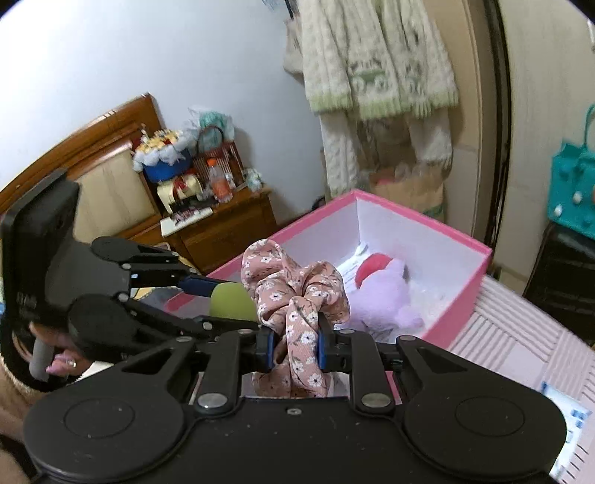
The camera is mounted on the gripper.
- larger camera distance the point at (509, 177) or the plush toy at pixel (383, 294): the point at (509, 177)
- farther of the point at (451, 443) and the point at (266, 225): the point at (266, 225)
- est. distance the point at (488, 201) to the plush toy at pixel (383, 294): 1127 millimetres
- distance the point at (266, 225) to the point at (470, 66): 1050 millimetres
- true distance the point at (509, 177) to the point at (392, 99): 493 millimetres
